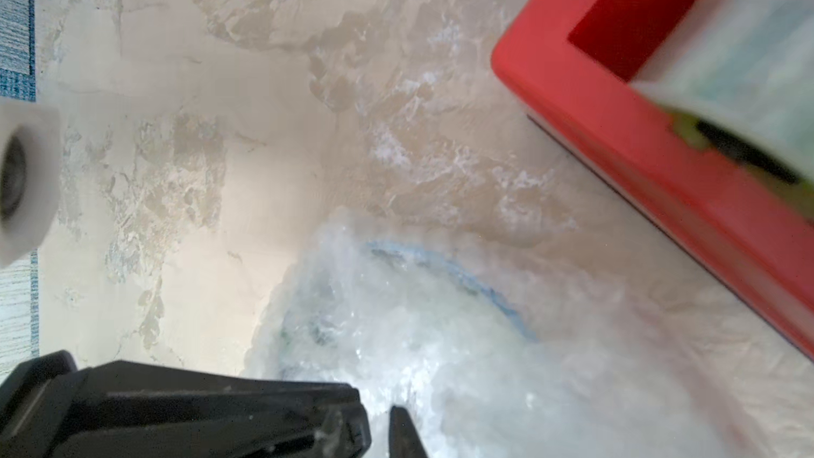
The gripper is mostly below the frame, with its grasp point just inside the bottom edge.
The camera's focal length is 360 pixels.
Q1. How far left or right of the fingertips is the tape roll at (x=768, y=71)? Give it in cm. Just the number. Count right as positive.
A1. 6.7

